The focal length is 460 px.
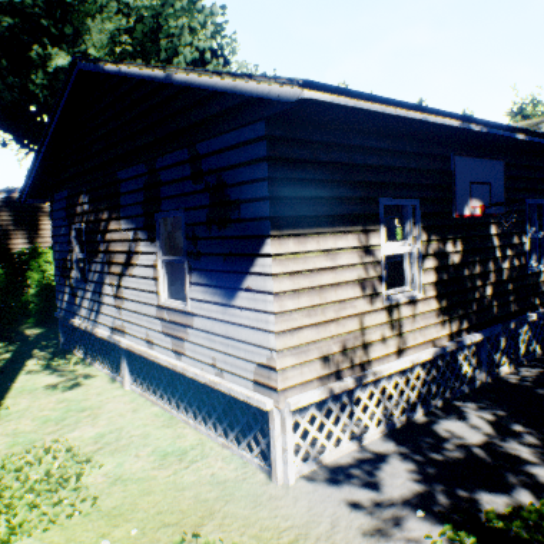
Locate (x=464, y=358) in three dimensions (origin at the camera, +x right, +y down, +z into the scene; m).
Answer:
(4.43, 1.97, 10.74)

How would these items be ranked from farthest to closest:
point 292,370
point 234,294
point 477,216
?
point 477,216 → point 234,294 → point 292,370

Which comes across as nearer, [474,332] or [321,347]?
[321,347]

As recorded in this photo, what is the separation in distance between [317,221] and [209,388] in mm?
3136

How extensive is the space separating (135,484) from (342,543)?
9.07 ft

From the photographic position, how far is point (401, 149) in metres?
7.05

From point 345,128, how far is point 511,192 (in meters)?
5.20

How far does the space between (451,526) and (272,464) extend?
2.11 meters

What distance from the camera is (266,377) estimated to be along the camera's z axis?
229 inches

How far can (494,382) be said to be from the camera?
9077 mm

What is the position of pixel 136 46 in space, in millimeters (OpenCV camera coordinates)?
(-7687, -12818, 25268)

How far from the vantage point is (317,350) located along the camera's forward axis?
238 inches

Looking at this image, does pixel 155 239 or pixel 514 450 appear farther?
pixel 155 239

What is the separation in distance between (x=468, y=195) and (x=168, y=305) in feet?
17.6

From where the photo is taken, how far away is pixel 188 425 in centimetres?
772

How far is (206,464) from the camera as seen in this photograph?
643 cm

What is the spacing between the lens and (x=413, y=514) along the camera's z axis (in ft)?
16.9

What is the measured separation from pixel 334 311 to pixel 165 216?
327cm

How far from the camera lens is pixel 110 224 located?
31.3 feet

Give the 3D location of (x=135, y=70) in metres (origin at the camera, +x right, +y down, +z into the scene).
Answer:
(-2.08, -3.06, 6.78)

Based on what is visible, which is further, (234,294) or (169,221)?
(169,221)

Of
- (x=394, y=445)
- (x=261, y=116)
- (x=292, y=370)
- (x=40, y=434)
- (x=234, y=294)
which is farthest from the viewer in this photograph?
(x=40, y=434)

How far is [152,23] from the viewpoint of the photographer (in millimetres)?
24204
